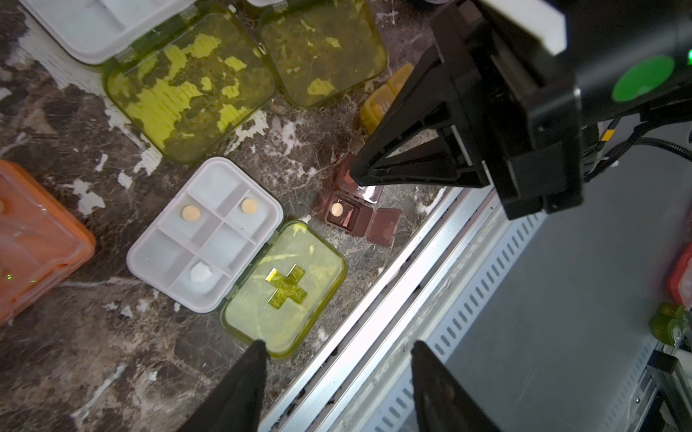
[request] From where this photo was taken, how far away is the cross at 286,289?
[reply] 20.5 cm.
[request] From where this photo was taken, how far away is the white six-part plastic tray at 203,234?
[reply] 16.4 cm.
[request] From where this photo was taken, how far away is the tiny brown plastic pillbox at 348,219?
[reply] 20.3 cm.
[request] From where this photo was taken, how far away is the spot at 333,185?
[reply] 21.7 cm.
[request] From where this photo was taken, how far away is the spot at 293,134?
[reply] 20.1 cm.
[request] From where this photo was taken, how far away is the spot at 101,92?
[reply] 15.3 cm.
